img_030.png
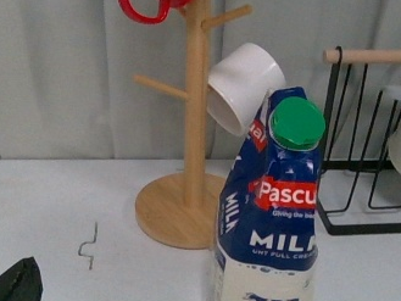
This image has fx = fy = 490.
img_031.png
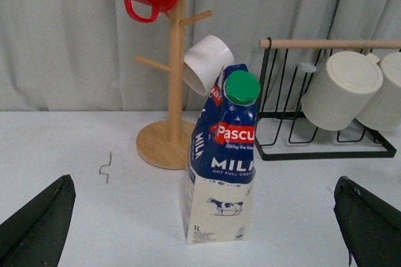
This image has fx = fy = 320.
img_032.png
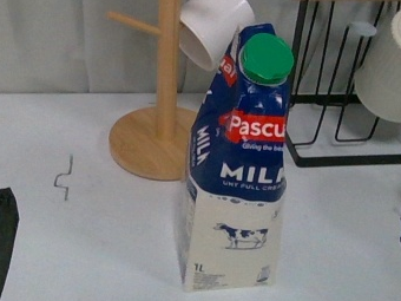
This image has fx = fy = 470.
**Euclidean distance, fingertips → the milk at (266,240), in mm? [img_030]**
188 mm.

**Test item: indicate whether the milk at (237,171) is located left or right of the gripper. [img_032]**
Right.

